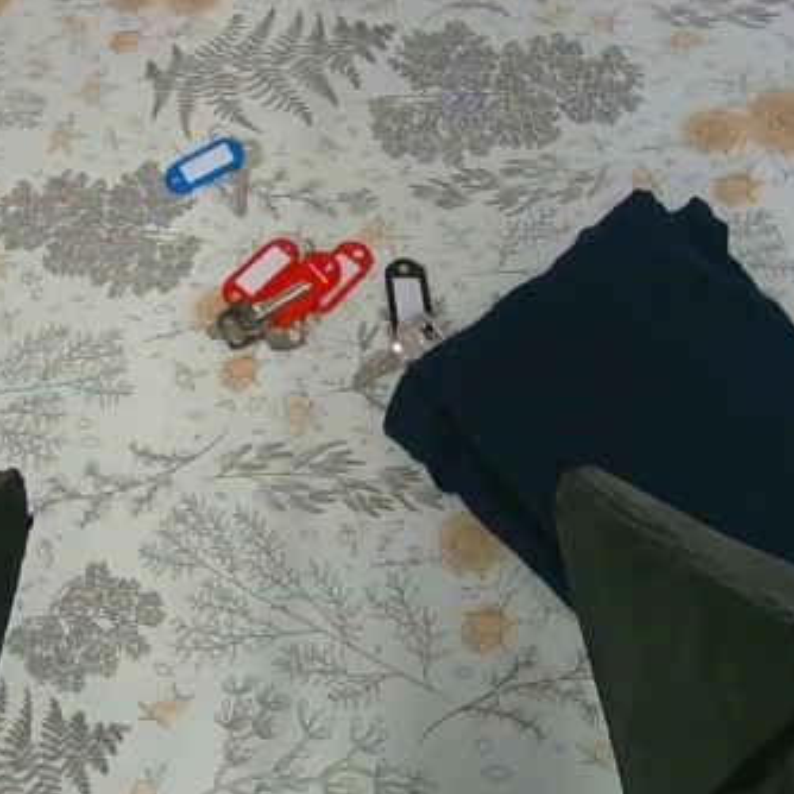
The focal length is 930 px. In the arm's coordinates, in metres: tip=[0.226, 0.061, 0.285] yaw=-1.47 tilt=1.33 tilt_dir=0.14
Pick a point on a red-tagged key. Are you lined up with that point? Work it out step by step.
Red-tagged key: at (255, 281)
Going straight down, the gripper lands at: (398, 695)
Offset right in the picture ≈ -0.066 m
Offset up in the picture ≈ 0.210 m
Picture right, in the arm's axes = (cos(yaw), sin(yaw)) = (cos(-1.47), sin(-1.47)) = (0.101, -0.995)
Picture up, in the arm's axes = (-sin(yaw), cos(yaw)) = (0.995, 0.101)
Move = offset right * picture right + offset up * picture up = -0.066 * (0.101, -0.995) + 0.210 * (0.995, 0.101) = (0.202, 0.087) m
Goal = tip + move = (0.226, 0.061) + (0.202, 0.087) = (0.428, 0.148) m
Distance to move = sqrt(0.202^2 + 0.087^2) = 0.220 m
Lined up (within 0.02 m)? 0.220 >= 0.02, so no
